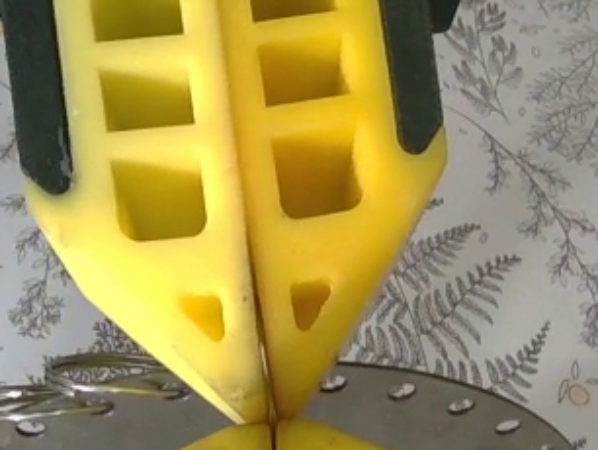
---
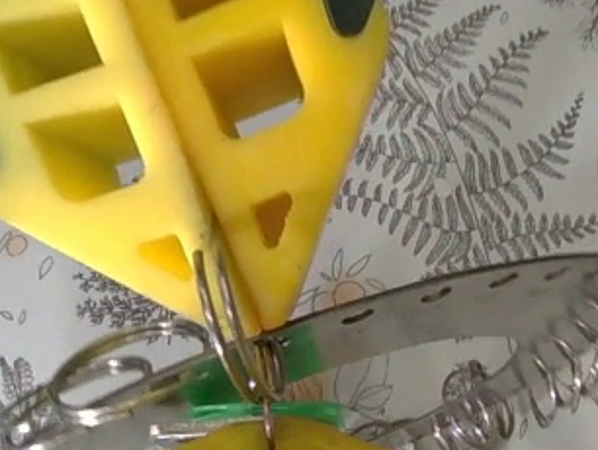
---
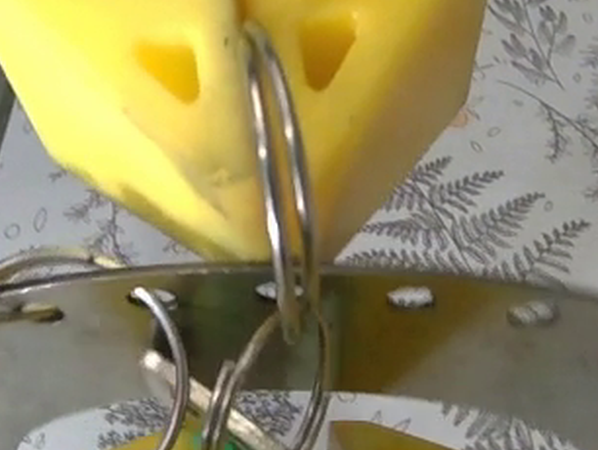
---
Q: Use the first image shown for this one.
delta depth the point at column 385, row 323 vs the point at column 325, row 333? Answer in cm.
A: 18.4
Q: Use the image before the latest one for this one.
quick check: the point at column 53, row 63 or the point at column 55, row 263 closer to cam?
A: point at column 53, row 63
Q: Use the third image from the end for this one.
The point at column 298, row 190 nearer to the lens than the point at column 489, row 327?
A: Yes
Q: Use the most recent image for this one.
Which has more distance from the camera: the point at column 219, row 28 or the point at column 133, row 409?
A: point at column 133, row 409
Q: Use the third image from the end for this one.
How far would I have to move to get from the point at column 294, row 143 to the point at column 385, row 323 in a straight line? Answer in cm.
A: 19.2
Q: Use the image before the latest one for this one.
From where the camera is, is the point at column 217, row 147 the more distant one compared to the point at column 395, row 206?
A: No
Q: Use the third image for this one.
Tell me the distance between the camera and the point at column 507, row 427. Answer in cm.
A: 24.2
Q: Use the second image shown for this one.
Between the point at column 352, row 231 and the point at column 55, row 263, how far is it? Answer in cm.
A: 10.0
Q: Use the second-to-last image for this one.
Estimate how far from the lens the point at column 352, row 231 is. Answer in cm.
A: 25.1
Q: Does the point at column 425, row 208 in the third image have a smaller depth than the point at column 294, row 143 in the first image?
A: No
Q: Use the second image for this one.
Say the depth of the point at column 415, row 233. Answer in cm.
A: 24.9
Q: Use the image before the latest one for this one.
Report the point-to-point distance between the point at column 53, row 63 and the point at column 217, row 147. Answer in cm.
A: 2.2
